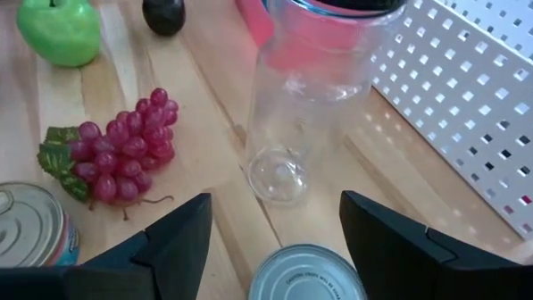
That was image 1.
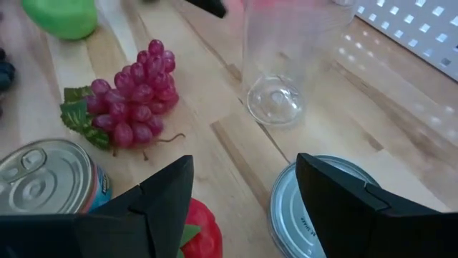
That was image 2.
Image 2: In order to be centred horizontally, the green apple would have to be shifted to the right.
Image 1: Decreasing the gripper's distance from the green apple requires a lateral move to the left.
